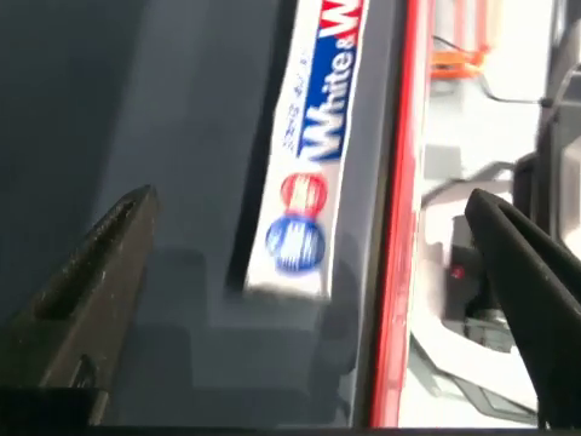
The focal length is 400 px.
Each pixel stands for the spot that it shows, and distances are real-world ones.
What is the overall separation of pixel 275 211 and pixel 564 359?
0.11 m

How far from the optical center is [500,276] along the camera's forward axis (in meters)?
0.11

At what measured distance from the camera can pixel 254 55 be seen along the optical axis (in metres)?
0.24

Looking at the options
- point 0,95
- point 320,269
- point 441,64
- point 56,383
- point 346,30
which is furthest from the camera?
point 441,64

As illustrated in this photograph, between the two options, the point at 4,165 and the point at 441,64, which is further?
the point at 441,64

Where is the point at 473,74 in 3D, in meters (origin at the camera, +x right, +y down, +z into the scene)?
(0.514, -0.402, 1.123)

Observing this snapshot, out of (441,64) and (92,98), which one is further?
(441,64)

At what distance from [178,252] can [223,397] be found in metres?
0.07

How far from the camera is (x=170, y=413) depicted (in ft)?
0.60

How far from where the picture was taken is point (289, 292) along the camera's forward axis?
0.16 m

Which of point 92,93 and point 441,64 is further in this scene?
point 441,64

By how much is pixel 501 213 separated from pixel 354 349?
0.338 feet

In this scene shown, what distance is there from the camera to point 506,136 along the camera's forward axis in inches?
43.48

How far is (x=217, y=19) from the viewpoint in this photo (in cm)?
24.3

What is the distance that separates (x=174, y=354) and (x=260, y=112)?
0.14 meters

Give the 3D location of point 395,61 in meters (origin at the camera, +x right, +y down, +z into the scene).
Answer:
(0.061, -0.091, 0.231)

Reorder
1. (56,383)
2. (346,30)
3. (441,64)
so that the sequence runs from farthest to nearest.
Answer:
(441,64), (346,30), (56,383)

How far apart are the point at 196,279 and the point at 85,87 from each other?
13.3 cm

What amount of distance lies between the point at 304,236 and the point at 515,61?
1246 millimetres

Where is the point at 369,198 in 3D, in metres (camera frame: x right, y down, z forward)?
(0.041, -0.010, 0.207)

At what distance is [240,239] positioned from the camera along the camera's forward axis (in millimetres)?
207

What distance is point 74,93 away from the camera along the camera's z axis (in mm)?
228

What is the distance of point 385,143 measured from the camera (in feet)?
0.71
